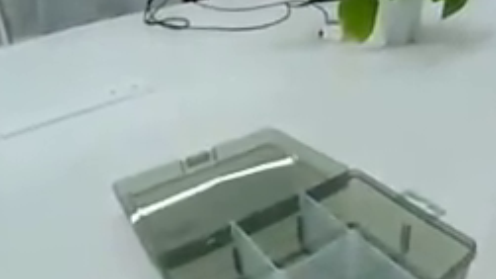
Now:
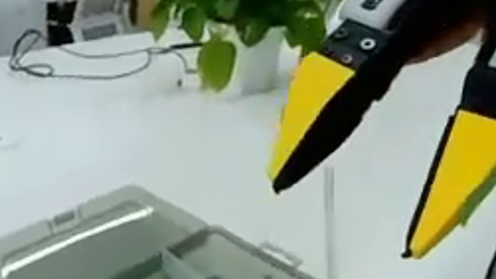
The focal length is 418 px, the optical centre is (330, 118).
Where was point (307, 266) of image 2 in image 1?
[449, 216]
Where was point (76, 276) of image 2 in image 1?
[207, 216]
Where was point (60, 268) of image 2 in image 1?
[191, 207]
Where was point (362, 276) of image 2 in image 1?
out of view
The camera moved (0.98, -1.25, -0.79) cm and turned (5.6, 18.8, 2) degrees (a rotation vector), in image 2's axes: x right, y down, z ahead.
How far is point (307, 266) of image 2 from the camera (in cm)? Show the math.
Match in image 1: (449, 216)
Lens distortion: too large to triangulate
Depth by eye: about 34.3 cm
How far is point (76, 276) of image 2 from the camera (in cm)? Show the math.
Match in image 1: (207, 216)
Lens distortion: too large to triangulate
Depth by eye: about 24.5 cm
